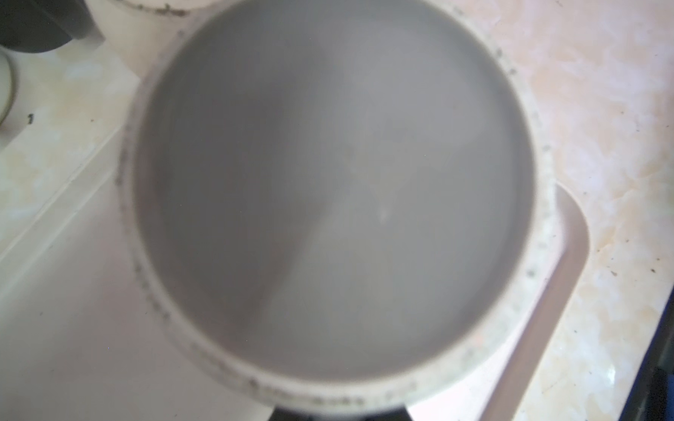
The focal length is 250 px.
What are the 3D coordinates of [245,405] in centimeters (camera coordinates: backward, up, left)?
(-14.2, -9.9, 5.0)

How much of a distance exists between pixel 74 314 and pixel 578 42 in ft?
1.23

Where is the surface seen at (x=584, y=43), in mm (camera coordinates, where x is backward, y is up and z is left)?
(-185, 117, -185)

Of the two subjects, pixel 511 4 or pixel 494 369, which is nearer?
pixel 494 369

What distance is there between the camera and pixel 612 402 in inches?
5.91

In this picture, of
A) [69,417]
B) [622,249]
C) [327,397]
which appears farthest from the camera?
[622,249]

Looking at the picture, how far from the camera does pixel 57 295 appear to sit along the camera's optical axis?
0.15 m

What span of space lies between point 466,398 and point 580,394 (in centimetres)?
6.8

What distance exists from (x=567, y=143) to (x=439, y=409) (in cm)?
18.1

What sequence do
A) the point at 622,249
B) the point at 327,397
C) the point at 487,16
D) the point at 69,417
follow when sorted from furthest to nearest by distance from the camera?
the point at 487,16 > the point at 622,249 > the point at 69,417 > the point at 327,397

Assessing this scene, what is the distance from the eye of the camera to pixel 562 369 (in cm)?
15.2

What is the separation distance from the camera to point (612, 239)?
16.4cm

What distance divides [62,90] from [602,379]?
1.245ft

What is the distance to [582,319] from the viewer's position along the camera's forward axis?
6.14 inches

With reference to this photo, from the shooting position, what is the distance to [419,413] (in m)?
0.14

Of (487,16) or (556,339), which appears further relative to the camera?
(487,16)

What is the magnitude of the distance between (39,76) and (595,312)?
387 mm

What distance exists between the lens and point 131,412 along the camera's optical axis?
0.14 meters

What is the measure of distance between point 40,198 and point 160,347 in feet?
0.38

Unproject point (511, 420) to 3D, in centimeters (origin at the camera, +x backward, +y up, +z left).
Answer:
(-13.8, -10.4, -9.2)

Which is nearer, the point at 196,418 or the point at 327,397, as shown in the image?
the point at 327,397

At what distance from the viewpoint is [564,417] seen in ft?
0.49

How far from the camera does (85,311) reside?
0.15 meters
